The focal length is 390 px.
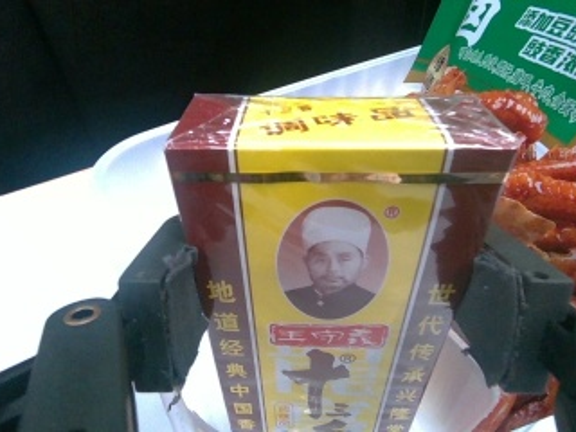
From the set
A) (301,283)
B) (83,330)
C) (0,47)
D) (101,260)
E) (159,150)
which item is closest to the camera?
(83,330)

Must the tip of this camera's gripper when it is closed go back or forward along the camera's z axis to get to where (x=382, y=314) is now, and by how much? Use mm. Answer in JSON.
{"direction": "back", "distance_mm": 24}

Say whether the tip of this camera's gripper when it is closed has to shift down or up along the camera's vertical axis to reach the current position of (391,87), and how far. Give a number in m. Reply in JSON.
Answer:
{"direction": "up", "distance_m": 0.076}

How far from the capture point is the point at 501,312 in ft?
0.243

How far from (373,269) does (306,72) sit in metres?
1.303

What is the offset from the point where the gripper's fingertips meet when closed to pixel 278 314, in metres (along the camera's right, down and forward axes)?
(-0.011, 0.016, -0.024)

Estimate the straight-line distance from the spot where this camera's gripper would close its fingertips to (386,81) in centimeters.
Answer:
13.0

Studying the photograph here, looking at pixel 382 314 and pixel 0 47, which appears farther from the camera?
pixel 0 47

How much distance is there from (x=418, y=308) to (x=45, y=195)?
289mm

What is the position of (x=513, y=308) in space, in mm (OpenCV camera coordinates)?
(41, 17, 70)

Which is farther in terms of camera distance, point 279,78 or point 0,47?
point 279,78

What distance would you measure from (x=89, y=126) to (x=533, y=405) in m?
1.141

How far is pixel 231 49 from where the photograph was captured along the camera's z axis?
3.655 ft

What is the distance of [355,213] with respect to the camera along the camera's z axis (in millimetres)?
74

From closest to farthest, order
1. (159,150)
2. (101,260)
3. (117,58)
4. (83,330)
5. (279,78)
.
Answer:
1. (83,330)
2. (159,150)
3. (101,260)
4. (117,58)
5. (279,78)

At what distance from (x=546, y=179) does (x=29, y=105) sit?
110.2 centimetres

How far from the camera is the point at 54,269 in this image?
230 millimetres

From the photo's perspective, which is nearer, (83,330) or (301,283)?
(83,330)

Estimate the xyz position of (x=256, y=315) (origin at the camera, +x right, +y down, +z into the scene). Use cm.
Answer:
(-0.7, 2.3, 8.9)

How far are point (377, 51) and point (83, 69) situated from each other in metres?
0.947

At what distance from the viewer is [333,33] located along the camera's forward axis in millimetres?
1244

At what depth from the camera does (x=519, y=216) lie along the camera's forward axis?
11.9 centimetres

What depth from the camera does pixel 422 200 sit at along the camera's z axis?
0.072 metres

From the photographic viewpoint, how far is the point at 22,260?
0.780 ft

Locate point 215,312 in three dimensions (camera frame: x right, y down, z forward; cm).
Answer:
(-1.7, 2.2, 8.9)

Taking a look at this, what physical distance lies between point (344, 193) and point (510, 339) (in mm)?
41

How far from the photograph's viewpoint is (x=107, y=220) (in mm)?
121
